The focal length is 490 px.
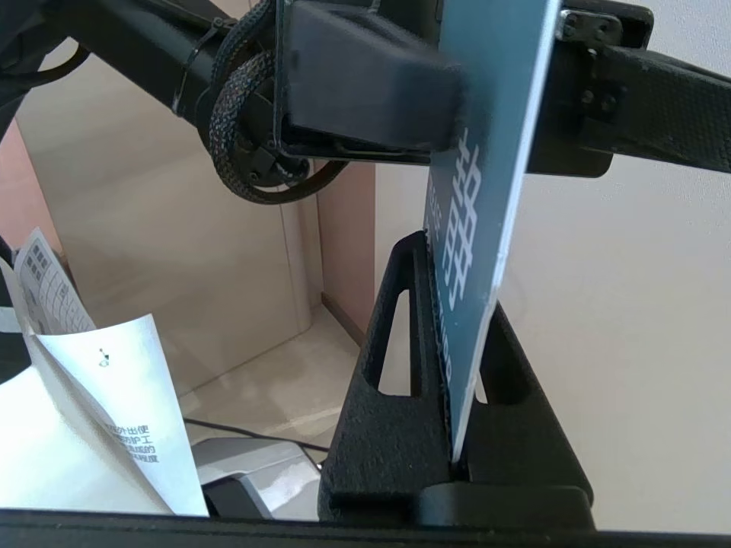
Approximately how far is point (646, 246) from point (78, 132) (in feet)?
2.402

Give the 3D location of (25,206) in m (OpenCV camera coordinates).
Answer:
(-0.484, -0.096, 0.710)

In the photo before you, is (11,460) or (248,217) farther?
(248,217)

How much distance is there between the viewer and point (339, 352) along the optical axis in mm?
1159

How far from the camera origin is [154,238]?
0.855m

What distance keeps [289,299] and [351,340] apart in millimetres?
179

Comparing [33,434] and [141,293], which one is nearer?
[33,434]

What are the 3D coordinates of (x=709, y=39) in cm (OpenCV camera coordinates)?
(22.2, -15.2, 30.4)

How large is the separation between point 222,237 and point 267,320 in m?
0.260

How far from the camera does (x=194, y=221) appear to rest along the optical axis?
34.90 inches

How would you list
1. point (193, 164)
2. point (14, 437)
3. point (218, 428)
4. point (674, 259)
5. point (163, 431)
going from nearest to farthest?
point (14, 437) → point (163, 431) → point (674, 259) → point (193, 164) → point (218, 428)

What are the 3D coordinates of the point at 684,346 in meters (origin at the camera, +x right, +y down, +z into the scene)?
(0.282, 0.064, 0.418)

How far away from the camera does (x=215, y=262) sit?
95.7cm

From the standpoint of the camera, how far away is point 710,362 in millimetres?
404

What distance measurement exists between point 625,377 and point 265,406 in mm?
781

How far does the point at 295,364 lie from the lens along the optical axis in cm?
114.7

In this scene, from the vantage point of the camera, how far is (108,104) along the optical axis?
710mm

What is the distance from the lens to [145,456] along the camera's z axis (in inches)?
10.40

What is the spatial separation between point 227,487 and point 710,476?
606 mm

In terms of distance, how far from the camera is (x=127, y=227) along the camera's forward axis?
2.673 feet

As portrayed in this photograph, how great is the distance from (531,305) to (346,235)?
53.8 centimetres

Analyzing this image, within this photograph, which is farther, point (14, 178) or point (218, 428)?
point (218, 428)

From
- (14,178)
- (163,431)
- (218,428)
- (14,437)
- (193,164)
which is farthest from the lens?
(218,428)
